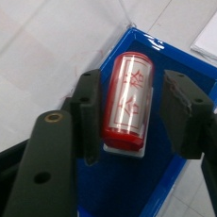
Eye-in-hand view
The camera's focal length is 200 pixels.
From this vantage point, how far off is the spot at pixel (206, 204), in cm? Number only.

12.6

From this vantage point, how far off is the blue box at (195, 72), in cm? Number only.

13.9

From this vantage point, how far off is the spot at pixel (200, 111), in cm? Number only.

7.7

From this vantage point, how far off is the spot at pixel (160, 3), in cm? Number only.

17.6

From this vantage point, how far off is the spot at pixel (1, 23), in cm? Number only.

19.3

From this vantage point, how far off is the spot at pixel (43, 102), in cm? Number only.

16.3

